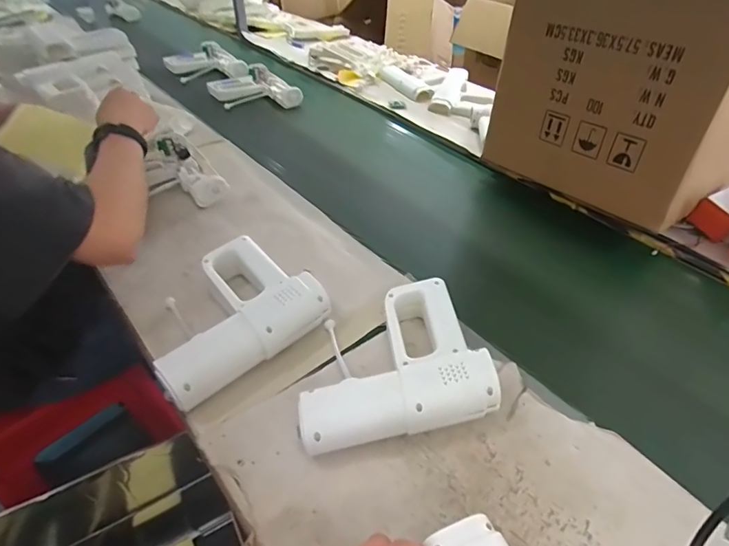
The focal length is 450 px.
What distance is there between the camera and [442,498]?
444 mm

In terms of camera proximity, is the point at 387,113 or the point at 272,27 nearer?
the point at 387,113

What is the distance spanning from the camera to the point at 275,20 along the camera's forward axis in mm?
1958

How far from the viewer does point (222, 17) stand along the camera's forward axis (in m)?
2.092

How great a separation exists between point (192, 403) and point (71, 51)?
51.22 inches

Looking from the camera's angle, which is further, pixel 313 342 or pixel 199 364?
pixel 313 342

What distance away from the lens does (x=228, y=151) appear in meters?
0.965

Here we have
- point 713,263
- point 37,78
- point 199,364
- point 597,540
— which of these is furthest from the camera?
point 37,78

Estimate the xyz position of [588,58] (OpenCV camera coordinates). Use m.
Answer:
(0.360, -0.344, 0.701)

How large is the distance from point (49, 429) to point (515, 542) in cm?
83.3

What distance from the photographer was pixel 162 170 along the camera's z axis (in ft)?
3.034

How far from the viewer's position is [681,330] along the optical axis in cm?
75.7

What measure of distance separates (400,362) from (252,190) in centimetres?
51.1

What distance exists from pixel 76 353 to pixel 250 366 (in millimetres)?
420

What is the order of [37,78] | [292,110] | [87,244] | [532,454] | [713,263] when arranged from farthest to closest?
[292,110]
[37,78]
[713,263]
[87,244]
[532,454]

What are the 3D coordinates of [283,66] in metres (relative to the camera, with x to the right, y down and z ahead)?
(-0.277, -0.722, 1.596)

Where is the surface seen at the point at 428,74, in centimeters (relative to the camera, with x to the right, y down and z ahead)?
(20.8, -63.7, 143.4)

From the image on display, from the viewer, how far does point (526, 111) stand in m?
0.812

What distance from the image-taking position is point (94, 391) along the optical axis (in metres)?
0.881

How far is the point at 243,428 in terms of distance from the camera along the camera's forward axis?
51.3cm

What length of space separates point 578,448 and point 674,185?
44.8 centimetres

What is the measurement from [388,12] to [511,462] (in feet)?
7.919

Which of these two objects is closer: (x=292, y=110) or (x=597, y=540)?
(x=597, y=540)
